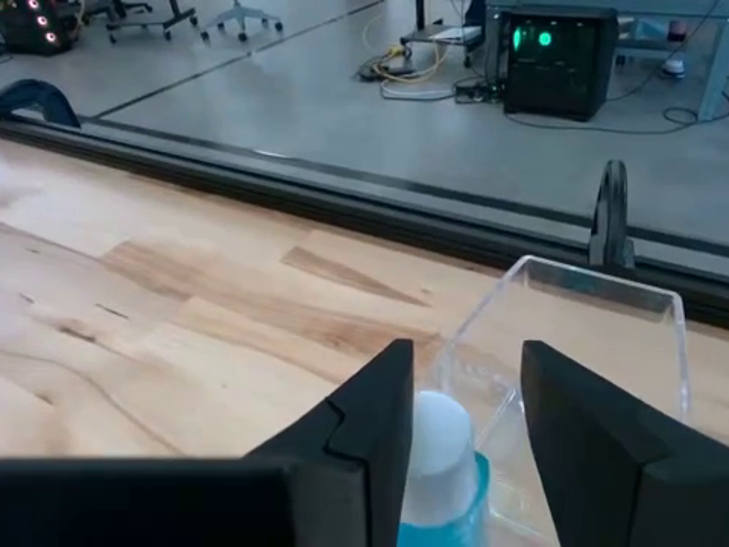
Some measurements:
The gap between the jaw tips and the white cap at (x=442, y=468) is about 2.4 cm.
